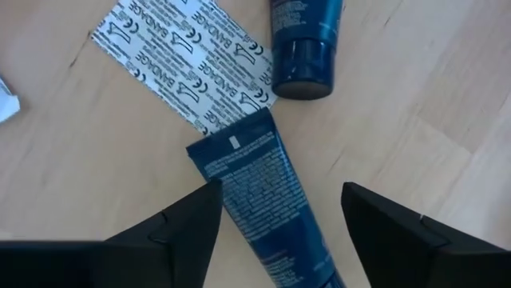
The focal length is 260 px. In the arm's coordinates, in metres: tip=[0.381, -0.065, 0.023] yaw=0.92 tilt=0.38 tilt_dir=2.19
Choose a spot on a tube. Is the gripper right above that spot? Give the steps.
Tube: at (240, 156)
Where the gripper would land: (276, 187)
Offset right in the picture: about -0.017 m
Offset up in the picture: about 0.015 m
Picture right, in the arm's axes = (cos(yaw), sin(yaw)) = (cos(0.92), sin(0.92)) = (0.606, 0.796)
Picture up, in the arm's axes = (-sin(yaw), cos(yaw)) = (-0.796, 0.606)
Move = offset right * picture right + offset up * picture up = -0.017 * (0.606, 0.796) + 0.015 * (-0.796, 0.606) = (-0.022, -0.004) m
Goal = tip + move = (0.381, -0.065) + (-0.022, -0.004) = (0.359, -0.069) m
Distance to move = sqrt((-0.022)^2 + (-0.004)^2) = 0.022 m
Lined up (within 0.02 m)? 0.022 >= 0.02, so no
